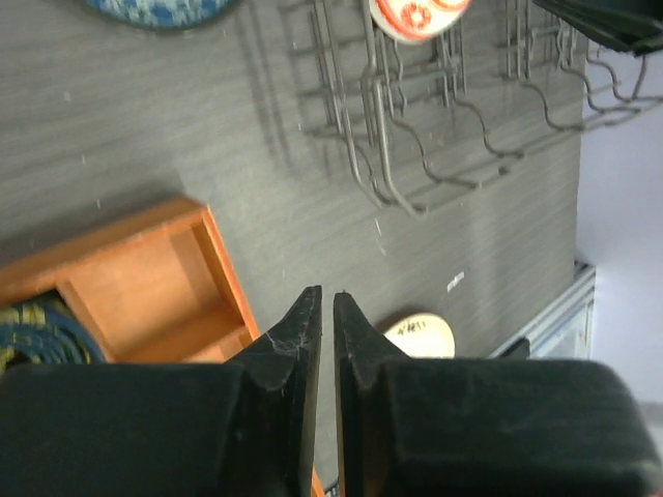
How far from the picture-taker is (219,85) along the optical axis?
0.902 ft

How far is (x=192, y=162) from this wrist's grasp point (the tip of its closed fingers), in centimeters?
17.7

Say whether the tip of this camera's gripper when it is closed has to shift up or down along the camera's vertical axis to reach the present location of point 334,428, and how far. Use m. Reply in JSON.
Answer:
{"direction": "down", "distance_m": 0.172}

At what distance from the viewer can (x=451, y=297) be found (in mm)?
487

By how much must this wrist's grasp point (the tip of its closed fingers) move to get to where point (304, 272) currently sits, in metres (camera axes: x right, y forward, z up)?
(-0.022, 0.206, -0.003)

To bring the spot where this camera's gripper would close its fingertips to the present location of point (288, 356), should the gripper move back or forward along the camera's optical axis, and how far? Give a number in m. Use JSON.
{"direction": "back", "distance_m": 0.065}

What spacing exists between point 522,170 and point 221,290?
1.321 feet

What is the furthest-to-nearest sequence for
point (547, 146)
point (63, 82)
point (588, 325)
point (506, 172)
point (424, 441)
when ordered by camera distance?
point (588, 325) > point (547, 146) > point (506, 172) > point (63, 82) > point (424, 441)

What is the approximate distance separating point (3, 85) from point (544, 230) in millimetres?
601

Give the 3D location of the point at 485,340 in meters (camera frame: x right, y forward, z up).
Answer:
(0.212, 0.558, -0.125)

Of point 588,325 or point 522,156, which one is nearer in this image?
point 522,156

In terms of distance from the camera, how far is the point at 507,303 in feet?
1.859

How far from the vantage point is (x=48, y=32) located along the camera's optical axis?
218 mm

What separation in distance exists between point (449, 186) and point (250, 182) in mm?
227

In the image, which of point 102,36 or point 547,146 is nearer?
point 102,36

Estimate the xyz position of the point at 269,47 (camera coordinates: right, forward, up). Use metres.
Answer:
(-0.044, 0.287, 0.145)

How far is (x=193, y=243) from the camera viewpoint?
0.289 metres

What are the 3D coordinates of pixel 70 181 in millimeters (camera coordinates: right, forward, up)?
(-157, 241, 41)

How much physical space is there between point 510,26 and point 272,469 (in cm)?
48.9

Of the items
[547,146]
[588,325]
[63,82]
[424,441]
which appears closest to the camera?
[424,441]

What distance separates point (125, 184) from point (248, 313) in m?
0.115

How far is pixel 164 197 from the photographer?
273 millimetres

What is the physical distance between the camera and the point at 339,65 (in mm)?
322

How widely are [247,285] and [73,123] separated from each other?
16.1 cm

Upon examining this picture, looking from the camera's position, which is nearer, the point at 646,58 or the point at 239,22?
the point at 239,22

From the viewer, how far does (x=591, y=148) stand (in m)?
0.611

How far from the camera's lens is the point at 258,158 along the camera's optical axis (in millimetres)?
304
